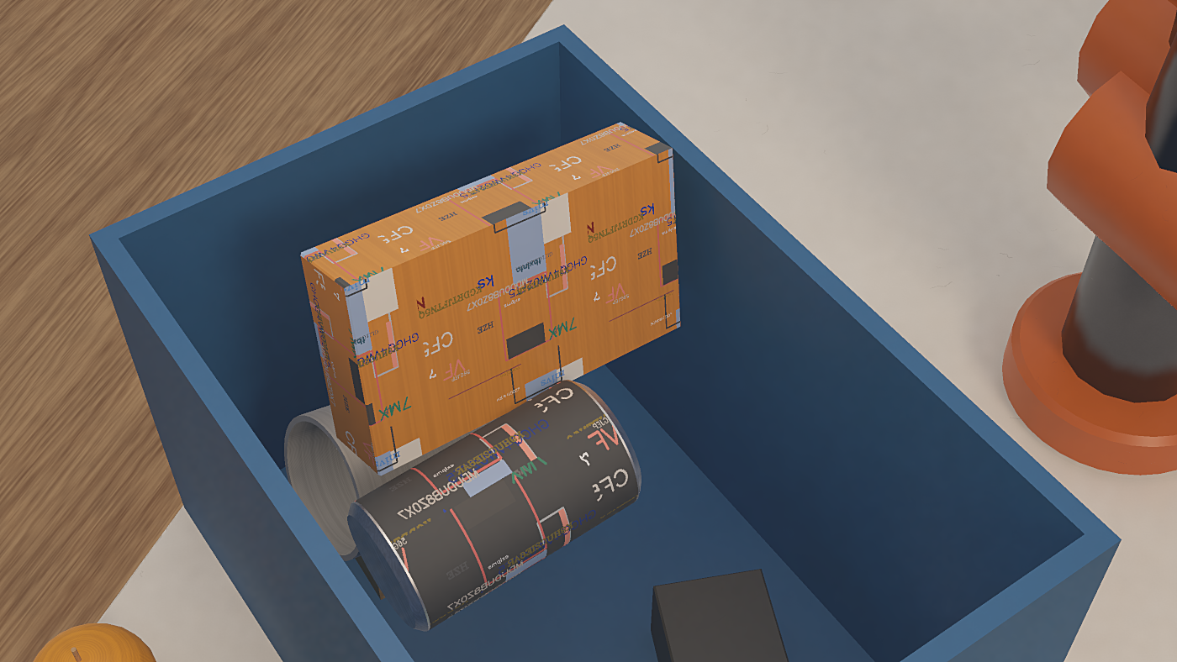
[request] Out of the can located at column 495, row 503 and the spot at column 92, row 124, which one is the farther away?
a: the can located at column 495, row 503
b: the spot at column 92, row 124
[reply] b: the spot at column 92, row 124
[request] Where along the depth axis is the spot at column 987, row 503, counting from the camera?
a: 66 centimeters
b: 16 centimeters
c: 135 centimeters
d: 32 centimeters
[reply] a: 66 centimeters
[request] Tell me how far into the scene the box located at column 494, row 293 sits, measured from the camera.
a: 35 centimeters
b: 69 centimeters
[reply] b: 69 centimeters
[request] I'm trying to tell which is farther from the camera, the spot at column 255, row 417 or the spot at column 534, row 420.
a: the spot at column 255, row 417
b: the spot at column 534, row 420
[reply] a: the spot at column 255, row 417
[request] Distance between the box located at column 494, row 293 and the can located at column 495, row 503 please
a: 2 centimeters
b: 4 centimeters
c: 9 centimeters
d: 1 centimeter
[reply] c: 9 centimeters
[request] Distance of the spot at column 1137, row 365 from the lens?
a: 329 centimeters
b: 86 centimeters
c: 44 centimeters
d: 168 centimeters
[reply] b: 86 centimeters
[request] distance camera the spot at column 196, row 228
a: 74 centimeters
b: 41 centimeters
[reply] a: 74 centimeters
